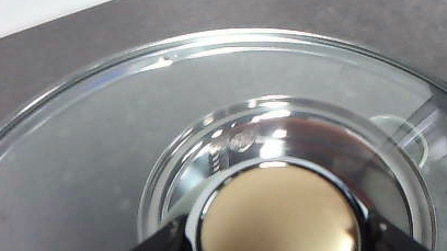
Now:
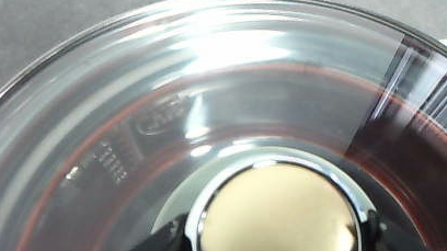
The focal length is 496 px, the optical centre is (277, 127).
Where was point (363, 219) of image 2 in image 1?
on the gripper
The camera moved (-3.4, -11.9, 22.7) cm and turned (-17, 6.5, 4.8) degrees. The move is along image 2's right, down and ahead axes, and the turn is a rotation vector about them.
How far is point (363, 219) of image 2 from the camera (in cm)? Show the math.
Match in image 1: it moves with the camera, so can't triangulate
Estimated depth ≈ 12.1 cm
